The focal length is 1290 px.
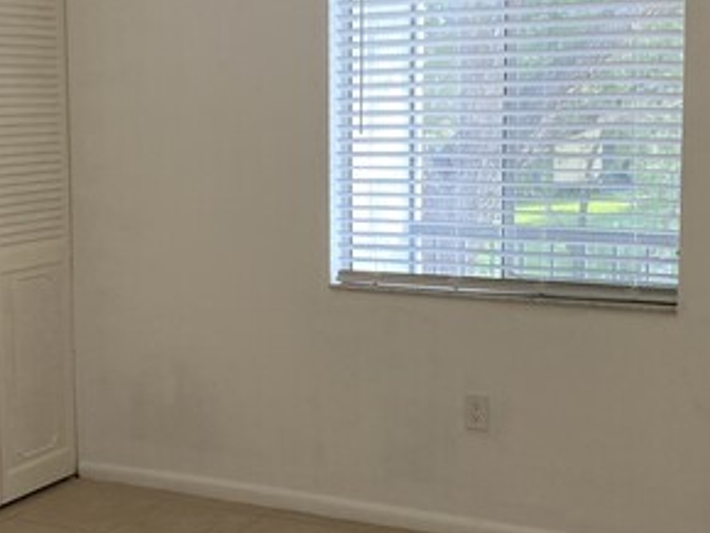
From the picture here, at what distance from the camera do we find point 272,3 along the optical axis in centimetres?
419

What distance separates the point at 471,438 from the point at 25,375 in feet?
5.15

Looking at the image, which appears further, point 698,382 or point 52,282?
point 52,282

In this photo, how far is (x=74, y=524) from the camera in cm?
423

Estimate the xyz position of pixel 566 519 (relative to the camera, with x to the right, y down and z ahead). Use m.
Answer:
(0.64, 0.77, 3.99)

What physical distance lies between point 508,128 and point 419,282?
565mm

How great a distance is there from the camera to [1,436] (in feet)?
14.3

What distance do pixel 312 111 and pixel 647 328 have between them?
125 cm

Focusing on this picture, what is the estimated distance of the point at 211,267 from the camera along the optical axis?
440 centimetres

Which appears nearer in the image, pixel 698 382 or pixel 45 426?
pixel 698 382

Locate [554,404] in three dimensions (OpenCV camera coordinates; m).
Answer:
(0.60, 0.42, 3.96)

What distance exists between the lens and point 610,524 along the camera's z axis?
3.93m

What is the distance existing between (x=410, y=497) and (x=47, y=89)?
1.88 m

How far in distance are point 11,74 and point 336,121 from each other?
1120 mm

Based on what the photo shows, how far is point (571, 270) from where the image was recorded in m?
3.91

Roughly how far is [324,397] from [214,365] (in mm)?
430

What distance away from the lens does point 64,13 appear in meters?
4.52

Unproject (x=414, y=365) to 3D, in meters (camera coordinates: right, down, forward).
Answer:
(0.19, 0.32, 4.13)

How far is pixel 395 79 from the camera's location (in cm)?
408

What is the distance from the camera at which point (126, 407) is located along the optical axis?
4.63 metres
